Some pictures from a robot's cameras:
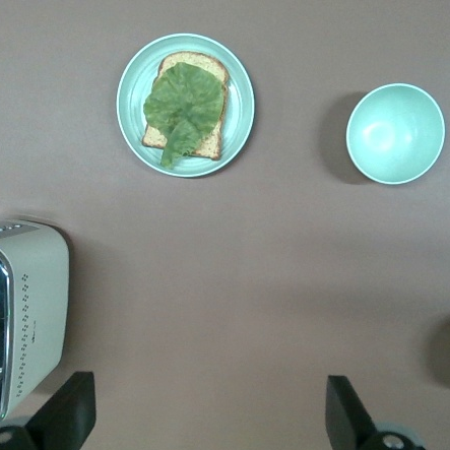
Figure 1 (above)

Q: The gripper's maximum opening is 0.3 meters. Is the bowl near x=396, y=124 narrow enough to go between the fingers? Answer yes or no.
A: Yes
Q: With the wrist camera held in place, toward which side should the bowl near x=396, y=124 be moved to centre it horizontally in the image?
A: Left
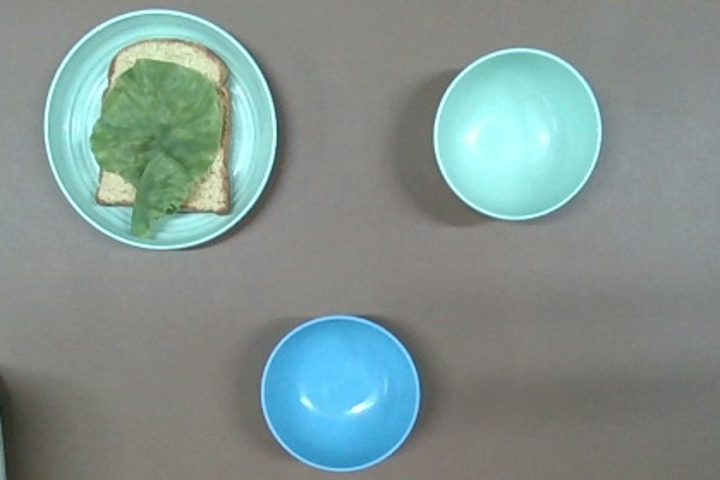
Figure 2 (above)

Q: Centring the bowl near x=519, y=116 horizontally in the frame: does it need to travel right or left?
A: Left
